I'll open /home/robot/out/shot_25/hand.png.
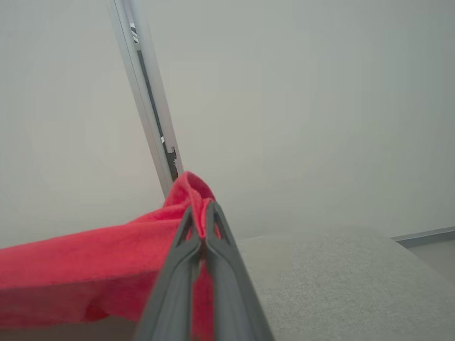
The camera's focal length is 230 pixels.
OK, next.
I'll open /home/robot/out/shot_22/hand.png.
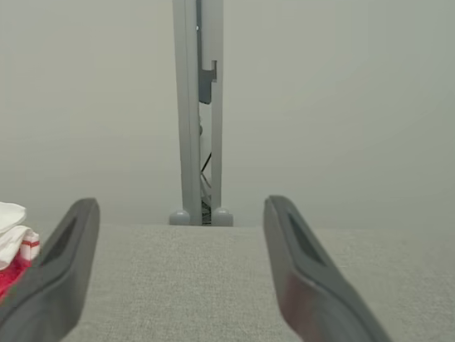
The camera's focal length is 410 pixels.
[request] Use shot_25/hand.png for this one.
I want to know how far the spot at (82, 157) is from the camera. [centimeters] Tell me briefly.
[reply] About 58.6 centimetres.
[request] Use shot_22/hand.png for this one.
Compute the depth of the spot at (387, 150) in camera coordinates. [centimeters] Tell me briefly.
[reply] The depth is 68.6 centimetres.
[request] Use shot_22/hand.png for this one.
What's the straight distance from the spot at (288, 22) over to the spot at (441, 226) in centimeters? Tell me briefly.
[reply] They're about 42.6 centimetres apart.
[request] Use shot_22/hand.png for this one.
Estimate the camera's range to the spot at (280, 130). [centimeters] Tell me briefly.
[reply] The depth is 67.7 centimetres.
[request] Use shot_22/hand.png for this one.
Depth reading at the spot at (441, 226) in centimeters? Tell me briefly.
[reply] Looks like 73.3 centimetres.
